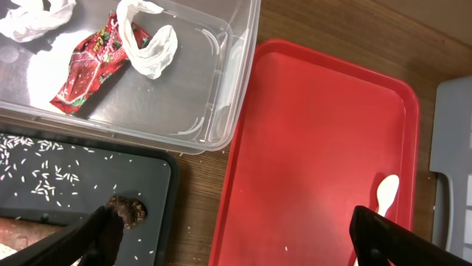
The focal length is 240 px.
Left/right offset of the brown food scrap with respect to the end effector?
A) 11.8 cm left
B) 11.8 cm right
A
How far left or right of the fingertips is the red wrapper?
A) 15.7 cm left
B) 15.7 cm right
A
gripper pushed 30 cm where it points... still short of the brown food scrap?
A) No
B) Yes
A
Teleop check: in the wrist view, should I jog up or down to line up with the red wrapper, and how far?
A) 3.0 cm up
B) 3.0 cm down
A
